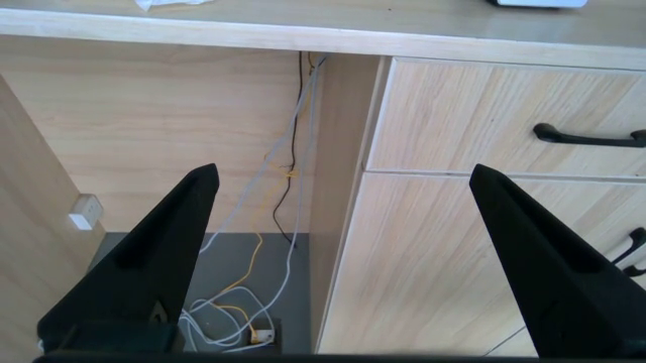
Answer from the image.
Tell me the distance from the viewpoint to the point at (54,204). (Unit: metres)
I'd estimate 0.920 metres.
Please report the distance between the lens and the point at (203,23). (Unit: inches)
9.9 inches, roughly.
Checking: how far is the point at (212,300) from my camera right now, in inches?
42.0 inches from the camera.
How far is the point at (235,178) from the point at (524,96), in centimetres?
84.7 centimetres
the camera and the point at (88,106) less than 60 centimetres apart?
nope
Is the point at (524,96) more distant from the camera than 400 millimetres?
nope
